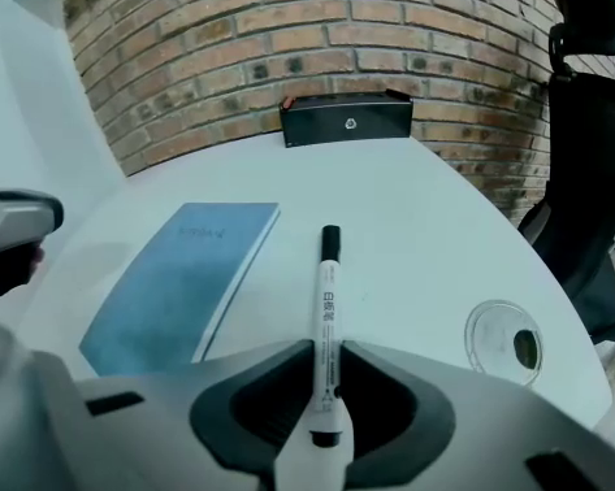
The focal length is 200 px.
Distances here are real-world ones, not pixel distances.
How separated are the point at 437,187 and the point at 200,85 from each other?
1.754ft

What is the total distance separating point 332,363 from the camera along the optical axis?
0.343 feet

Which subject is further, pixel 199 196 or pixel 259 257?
pixel 199 196

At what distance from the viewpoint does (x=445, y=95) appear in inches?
14.14

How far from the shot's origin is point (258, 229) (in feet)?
0.64

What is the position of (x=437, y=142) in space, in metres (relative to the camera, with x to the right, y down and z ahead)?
(0.364, -0.301, 0.452)

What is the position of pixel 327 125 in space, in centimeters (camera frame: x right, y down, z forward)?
(3.1, -21.5, 31.9)

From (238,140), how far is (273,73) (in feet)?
0.59

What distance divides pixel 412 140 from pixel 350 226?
27.3cm

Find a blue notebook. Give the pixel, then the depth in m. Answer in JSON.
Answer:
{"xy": [176, 286], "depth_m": 0.162}

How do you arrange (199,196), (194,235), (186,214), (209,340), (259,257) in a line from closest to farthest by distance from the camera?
(209,340) < (259,257) < (194,235) < (186,214) < (199,196)

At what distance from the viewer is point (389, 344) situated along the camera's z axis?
105mm

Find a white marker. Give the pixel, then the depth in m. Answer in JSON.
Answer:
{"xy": [327, 309], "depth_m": 0.126}

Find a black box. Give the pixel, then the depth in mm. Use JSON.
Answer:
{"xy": [346, 120], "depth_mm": 311}

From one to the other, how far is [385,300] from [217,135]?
540 millimetres

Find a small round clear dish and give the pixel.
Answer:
(502, 339)

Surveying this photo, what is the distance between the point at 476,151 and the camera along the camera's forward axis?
1.484 ft

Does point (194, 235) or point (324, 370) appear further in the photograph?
point (194, 235)

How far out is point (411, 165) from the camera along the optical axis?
245 mm

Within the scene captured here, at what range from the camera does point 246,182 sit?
0.28 meters

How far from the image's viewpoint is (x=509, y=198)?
1.843 feet
